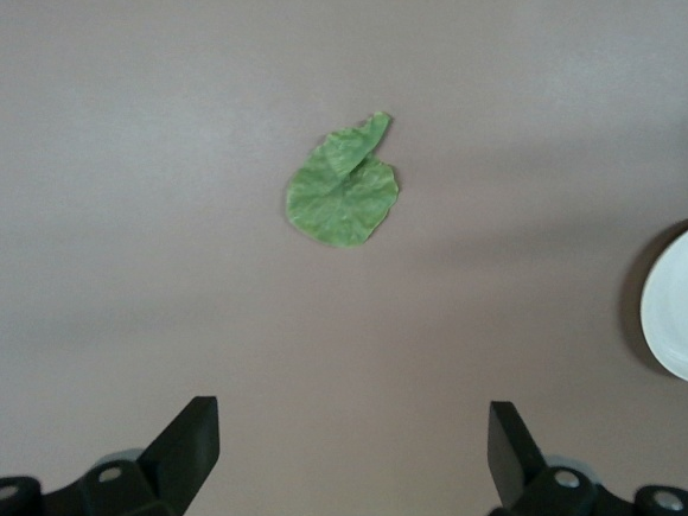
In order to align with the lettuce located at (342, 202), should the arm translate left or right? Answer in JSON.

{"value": "left"}

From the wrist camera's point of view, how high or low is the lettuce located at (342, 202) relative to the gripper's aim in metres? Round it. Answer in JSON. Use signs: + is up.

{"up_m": 0.08}

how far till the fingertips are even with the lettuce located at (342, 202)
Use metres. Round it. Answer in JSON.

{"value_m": 0.33}

